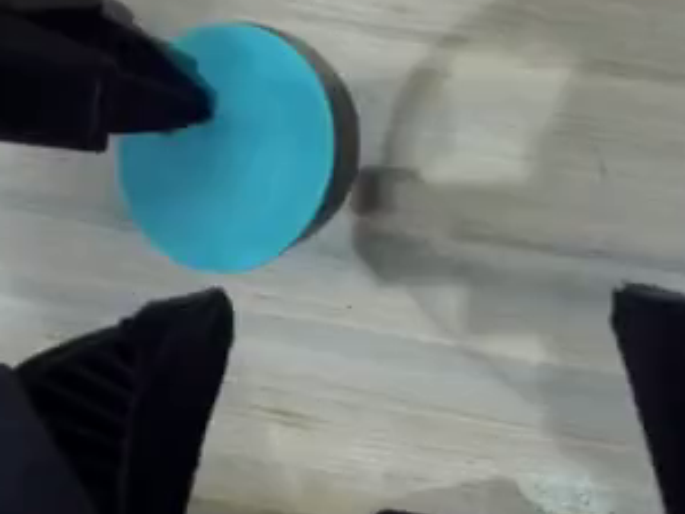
<question>Could you estimate how far the surface at (26,108) is from the camera?
a) 32.6cm b) 17.4cm</question>
<answer>a)</answer>
<question>Tell me the distance between the surface at (332,117) and the surface at (243,263).
a) 68.7cm b) 8.1cm c) 16.5cm d) 33.7cm</question>
<answer>b)</answer>
<question>From this vantage point, how far off is the surface at (446,467)?
a) 66.6cm b) 43.8cm</question>
<answer>b)</answer>
<question>From the camera, how far is the surface at (170,149)?
a) 40.1cm b) 58.9cm</question>
<answer>a)</answer>
<question>For this image, determine the depth of the surface at (243,263).
a) 81.2cm b) 19.6cm c) 39.9cm</question>
<answer>c)</answer>
<question>How far does the surface at (170,149) sit from the surface at (446,467)?
a) 89.6cm b) 34.5cm c) 55.6cm d) 21.4cm</question>
<answer>d)</answer>
<question>What's the spatial distance between the surface at (26,108) and the surface at (291,483)?
a) 8.5cm b) 23.7cm c) 14.2cm</question>
<answer>b)</answer>
<question>From the camera, how far is the surface at (291,483)?
a) 73.7cm b) 45.4cm c) 119.8cm</question>
<answer>b)</answer>
